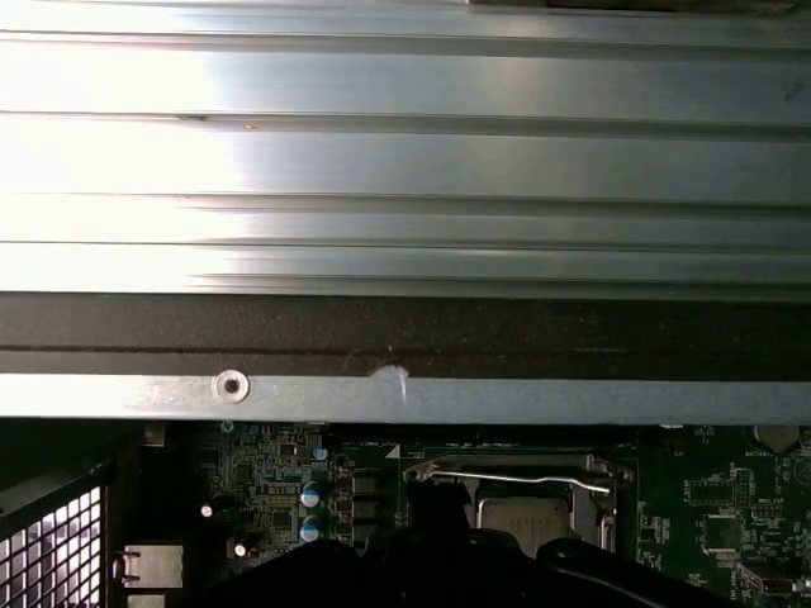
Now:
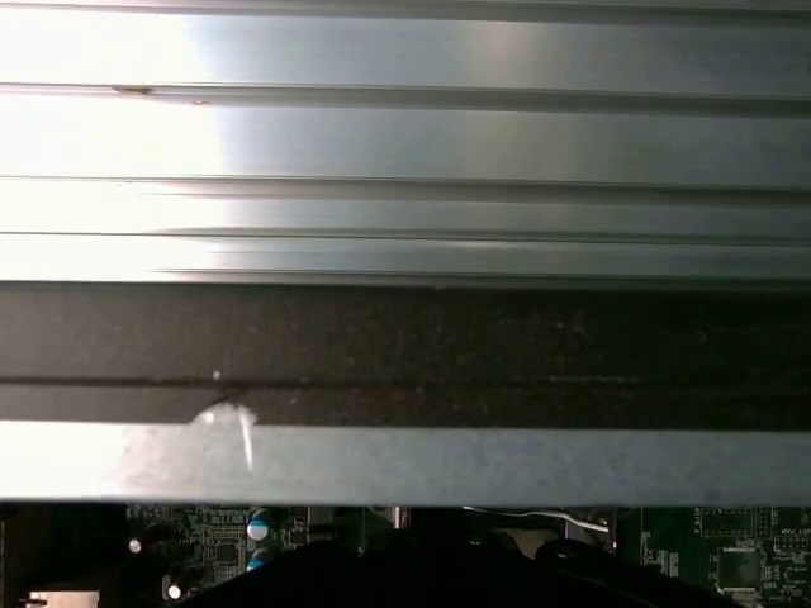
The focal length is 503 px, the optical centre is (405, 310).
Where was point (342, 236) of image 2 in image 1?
[375, 245]
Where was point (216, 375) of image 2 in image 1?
[390, 348]
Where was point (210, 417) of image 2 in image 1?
[382, 373]
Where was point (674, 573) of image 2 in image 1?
[666, 536]
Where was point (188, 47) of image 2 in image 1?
[240, 80]
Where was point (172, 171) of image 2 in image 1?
[226, 189]
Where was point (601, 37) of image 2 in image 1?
[601, 71]
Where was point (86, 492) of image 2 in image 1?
[308, 417]
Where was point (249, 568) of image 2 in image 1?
[302, 531]
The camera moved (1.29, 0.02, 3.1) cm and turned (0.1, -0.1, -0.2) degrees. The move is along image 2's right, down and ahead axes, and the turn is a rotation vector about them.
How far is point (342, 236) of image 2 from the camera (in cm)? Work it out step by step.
Match in image 1: (375, 245)
Lens distortion: small
With the camera's turn undone = (375, 245) rotated by (-0.1, 0.1, 0.2) degrees = (376, 246)
Parallax in x = 376 - 342 = 34 px
Pixels from centre = 376 - 405 = -29 px
Depth = (focal length × move right - pixels from centre × move ahead) / parallax = (503 × 1.29 - (-29) × 3.1) / 34 = (648.87 - (-89.9)) / 34 = 738.77 / 34 = 21.7 cm
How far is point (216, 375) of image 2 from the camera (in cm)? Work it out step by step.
Match in image 1: (390, 348)
Lens distortion: small
With the camera's turn undone = (390, 348) rotated by (-0.1, 0.1, 0.2) degrees = (391, 349)
Parallax in x = 391 - 216 = 175 px
Pixels from centre = 391 - 405 = -14 px
Depth = (focal length × move right - pixels from centre × move ahead) / parallax = (503 × 1.29 - (-14) × 3.1) / 175 = (648.87 - (-43.4)) / 175 = 692.27 / 175 = 4.0 cm
